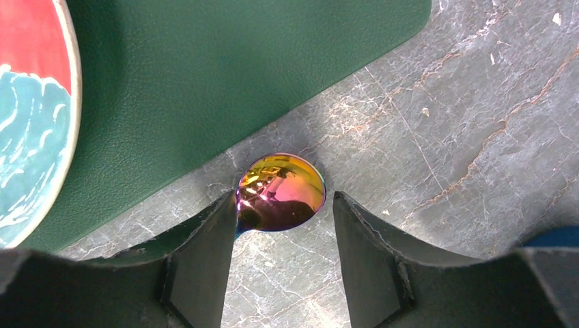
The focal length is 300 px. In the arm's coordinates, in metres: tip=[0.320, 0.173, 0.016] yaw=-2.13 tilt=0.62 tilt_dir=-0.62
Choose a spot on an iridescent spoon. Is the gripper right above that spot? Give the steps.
Iridescent spoon: at (280, 194)
Spot straight below the gripper: (284, 198)
Gap right in the picture ≈ -0.002 m
Gap up in the picture ≈ 0.006 m
Picture right, in the arm's axes = (cos(yaw), sin(yaw)) = (cos(-2.13), sin(-2.13)) = (-0.531, -0.848)
Picture up, in the arm's axes = (-sin(yaw), cos(yaw)) = (0.848, -0.531)
Move = gap right × picture right + gap up × picture up = -0.002 × (-0.531, -0.848) + 0.006 × (0.848, -0.531) = (0.006, -0.001) m
Target = tip + move = (0.320, 0.173) + (0.006, -0.001) = (0.326, 0.172) m
Length of the move = √(0.006² + (-0.001)²) = 0.006 m
Lined up (within 0.02 m)? 0.006 < 0.02, so yes
